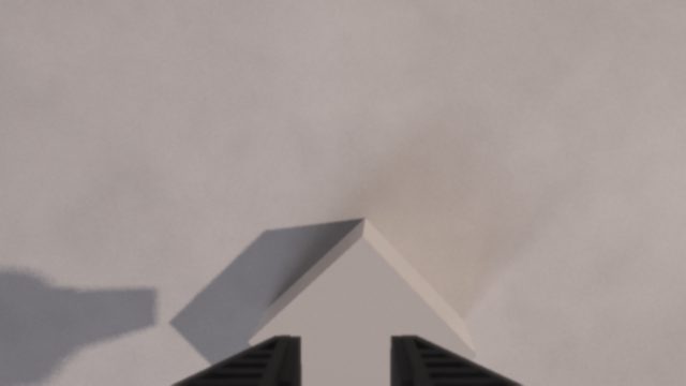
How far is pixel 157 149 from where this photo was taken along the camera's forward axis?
0.665 ft

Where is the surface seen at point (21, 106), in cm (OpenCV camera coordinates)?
(-11.0, -3.0, 20.3)

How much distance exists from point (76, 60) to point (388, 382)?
14.7cm

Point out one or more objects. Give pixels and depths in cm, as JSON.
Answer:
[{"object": "block", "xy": [360, 313], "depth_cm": 17.6}]

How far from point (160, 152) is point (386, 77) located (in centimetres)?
8.1

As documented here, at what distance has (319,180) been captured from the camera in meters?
0.20

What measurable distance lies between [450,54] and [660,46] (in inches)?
2.60

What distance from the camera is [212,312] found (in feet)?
0.69

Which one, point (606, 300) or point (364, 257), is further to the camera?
point (606, 300)

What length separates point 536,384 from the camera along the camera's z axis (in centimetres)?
20.6

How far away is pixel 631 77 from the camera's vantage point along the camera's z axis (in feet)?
0.62

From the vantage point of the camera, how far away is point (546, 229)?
7.80 inches

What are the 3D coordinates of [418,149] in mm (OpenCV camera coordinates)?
(25, -14, 197)

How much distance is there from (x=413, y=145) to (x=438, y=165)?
11 mm

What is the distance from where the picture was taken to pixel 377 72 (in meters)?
0.19

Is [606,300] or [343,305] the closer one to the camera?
[343,305]

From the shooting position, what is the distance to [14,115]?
8.03 inches
